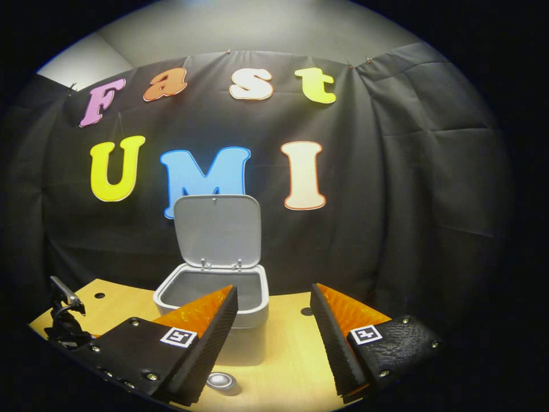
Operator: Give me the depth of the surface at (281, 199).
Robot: Its depth is about 27.2 inches.
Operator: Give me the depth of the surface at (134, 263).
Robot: Its depth is about 22.7 inches.
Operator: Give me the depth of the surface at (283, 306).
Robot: Its depth is about 24.2 inches.
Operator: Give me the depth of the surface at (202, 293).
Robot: Its depth is about 15.7 inches.
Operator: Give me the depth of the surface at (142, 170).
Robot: Its depth is about 22.4 inches.
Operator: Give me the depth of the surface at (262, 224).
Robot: Its depth is about 26.9 inches.
